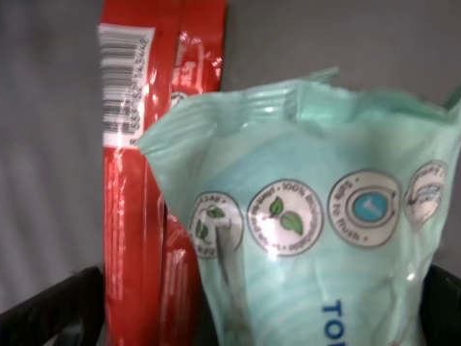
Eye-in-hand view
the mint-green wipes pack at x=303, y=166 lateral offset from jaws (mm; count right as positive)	11
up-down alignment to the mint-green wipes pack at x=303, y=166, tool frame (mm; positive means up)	39
